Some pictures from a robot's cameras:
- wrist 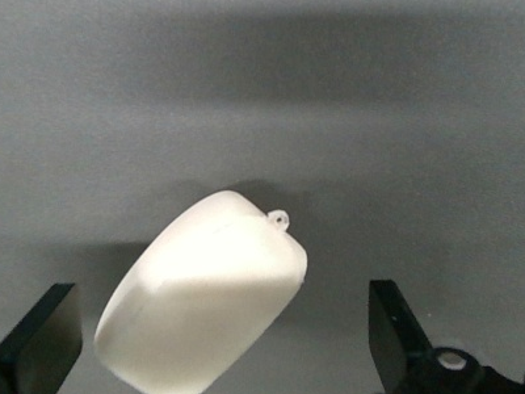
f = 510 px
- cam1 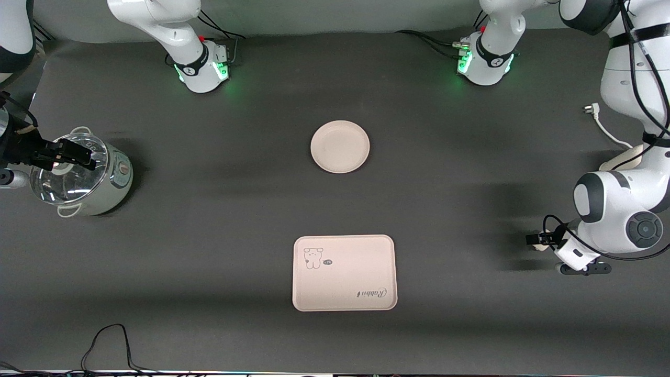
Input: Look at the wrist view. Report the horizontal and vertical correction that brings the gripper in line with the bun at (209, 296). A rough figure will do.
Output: Left 3 millimeters, then up 16 millimeters.
